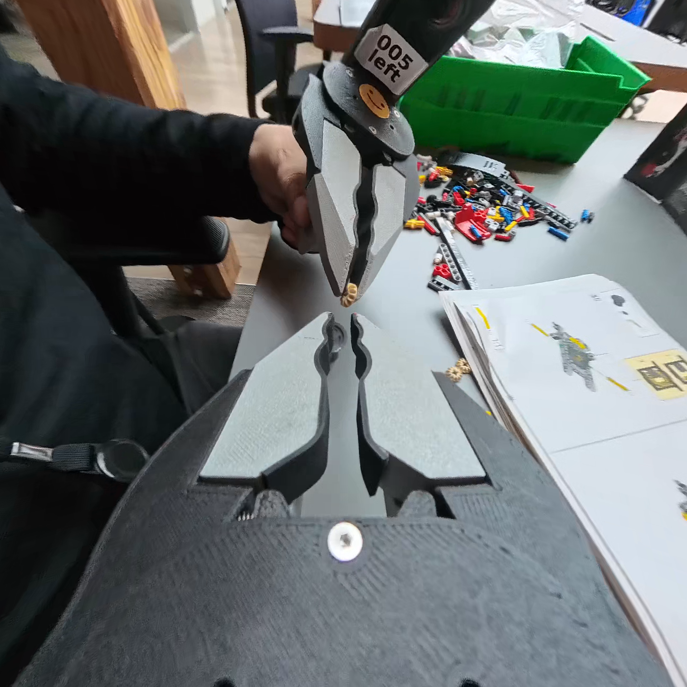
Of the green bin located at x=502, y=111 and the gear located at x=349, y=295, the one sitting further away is the green bin.
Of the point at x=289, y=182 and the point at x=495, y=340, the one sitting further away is the point at x=495, y=340.
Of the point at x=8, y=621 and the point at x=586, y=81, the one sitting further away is the point at x=586, y=81.
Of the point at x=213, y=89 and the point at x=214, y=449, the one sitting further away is the point at x=213, y=89.
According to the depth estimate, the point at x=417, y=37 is 6 inches from the camera.
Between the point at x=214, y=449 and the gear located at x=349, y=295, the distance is 4 inches.
